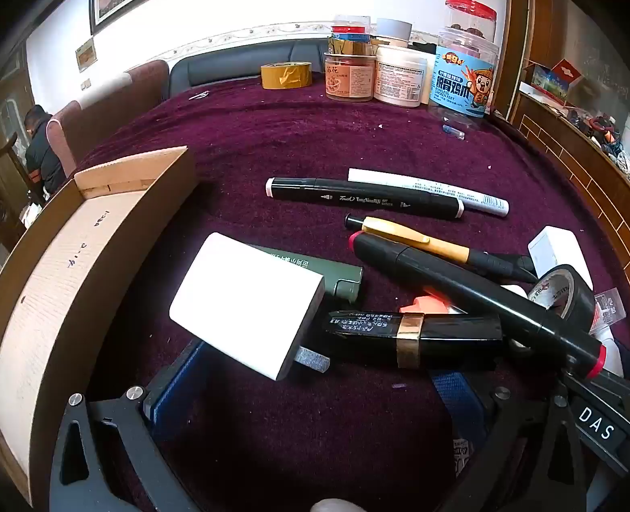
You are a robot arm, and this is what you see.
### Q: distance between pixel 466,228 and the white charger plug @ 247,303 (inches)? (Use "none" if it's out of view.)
6.2 inches

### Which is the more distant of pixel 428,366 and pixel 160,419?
pixel 428,366

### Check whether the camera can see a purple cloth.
yes

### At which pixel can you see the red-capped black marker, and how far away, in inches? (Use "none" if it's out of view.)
477,295, 3.7 inches

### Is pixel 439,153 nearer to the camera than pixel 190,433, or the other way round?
pixel 190,433

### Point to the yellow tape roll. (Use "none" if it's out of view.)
286,75

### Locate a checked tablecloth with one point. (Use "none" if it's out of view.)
none

